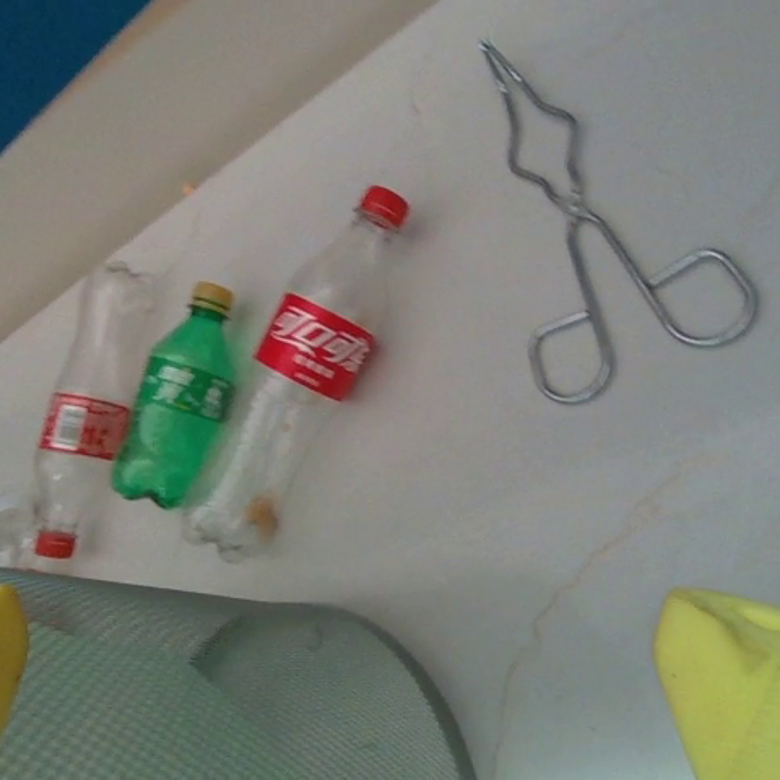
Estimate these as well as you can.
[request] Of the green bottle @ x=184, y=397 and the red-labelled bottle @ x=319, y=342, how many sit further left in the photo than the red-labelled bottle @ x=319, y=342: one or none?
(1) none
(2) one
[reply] 2
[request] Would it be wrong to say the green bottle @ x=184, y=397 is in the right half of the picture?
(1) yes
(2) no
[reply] 1
